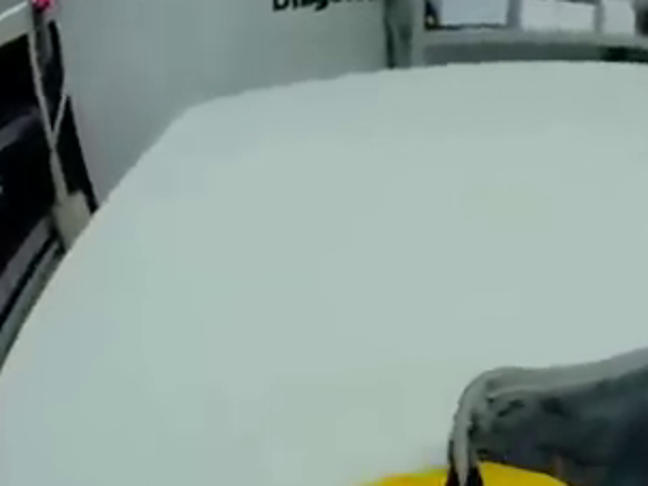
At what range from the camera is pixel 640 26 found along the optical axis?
6.991 feet

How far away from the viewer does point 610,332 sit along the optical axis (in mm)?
145

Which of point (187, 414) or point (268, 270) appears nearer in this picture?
point (187, 414)

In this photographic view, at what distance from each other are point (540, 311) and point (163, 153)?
1.408 ft

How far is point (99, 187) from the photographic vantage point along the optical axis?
7.647 ft

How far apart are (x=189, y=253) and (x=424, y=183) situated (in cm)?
15.5

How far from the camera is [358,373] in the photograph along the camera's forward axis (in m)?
0.158

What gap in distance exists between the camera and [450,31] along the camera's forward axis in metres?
1.714

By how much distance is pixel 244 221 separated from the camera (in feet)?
0.935

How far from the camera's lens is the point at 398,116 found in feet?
1.443

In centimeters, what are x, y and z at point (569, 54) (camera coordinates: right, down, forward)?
(138.2, -116.0, 223.2)

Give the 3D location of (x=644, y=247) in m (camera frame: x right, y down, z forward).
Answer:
(0.160, 0.001, 0.187)

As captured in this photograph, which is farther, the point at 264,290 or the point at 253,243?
the point at 253,243

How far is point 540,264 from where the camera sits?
0.192m

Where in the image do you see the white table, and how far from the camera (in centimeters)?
(362,247), 23.2 centimeters

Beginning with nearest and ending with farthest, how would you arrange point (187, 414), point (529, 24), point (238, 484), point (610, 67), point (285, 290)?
point (238, 484) → point (187, 414) → point (285, 290) → point (610, 67) → point (529, 24)

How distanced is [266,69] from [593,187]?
221.1 cm

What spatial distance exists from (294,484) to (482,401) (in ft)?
0.206
